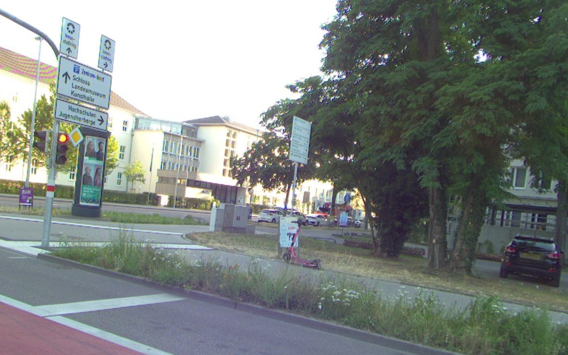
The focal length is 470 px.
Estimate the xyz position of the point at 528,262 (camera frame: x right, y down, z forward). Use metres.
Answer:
(8.47, 2.91, 17.69)

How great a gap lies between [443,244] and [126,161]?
213ft

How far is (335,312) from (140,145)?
70.5 m

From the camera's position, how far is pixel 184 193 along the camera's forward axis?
208 ft

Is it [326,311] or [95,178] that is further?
[95,178]

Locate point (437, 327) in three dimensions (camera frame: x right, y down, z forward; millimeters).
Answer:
(2230, 2127, 7161)

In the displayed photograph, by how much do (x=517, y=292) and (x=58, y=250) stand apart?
11.9 meters

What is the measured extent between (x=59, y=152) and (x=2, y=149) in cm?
530

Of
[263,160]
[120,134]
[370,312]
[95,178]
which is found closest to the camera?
[370,312]

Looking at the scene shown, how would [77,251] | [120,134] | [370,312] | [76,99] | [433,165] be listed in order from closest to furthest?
[370,312], [77,251], [76,99], [433,165], [120,134]

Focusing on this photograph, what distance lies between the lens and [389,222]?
20878mm

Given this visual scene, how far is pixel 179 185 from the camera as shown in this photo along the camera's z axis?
63.9 metres

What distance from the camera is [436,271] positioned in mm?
16363

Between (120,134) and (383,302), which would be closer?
(383,302)

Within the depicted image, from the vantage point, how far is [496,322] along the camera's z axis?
279 inches

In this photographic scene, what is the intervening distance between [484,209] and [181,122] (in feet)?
219

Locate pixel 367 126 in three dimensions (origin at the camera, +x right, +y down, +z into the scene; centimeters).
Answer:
(287, -170, 1739)

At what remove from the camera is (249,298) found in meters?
8.05

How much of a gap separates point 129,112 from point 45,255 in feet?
220

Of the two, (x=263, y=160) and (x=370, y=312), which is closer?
(x=370, y=312)

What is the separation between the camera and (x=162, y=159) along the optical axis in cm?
7278

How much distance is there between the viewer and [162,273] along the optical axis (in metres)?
8.87

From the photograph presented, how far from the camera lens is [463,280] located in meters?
14.9
